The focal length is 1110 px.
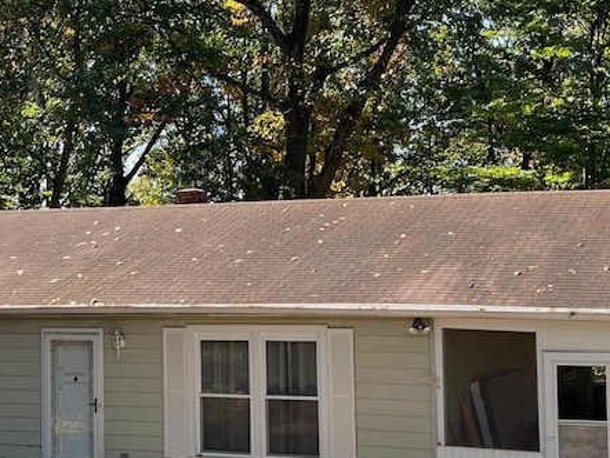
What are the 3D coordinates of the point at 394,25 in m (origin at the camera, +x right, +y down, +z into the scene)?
(2.11, -4.83, 26.43)

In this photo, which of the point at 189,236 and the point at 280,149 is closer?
the point at 189,236

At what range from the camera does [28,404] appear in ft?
49.0

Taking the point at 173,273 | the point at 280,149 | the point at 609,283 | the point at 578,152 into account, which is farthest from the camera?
the point at 280,149

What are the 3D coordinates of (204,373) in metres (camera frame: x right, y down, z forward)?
(-1.28, 1.84, 14.18)

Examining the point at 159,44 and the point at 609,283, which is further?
the point at 159,44

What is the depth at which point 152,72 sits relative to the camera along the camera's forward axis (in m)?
27.5

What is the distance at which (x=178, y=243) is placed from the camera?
640 inches

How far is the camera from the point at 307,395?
1368cm

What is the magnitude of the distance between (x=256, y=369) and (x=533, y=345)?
340cm

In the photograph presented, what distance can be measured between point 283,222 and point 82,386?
384 centimetres

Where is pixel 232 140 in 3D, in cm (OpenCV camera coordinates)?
(-181, -222, 2764)

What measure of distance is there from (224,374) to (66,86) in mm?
13128

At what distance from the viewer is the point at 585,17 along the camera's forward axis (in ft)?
79.9

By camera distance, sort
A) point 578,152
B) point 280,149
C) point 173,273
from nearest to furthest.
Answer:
point 173,273
point 578,152
point 280,149

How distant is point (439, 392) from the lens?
513 inches

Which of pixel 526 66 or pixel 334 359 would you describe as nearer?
pixel 334 359

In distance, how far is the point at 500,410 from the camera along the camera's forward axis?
13.2 meters

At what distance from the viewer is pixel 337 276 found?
1402cm

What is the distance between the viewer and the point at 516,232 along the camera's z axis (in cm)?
1448

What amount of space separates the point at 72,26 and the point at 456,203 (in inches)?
518

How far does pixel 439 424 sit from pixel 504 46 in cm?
1555

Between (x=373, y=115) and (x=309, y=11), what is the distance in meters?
3.00
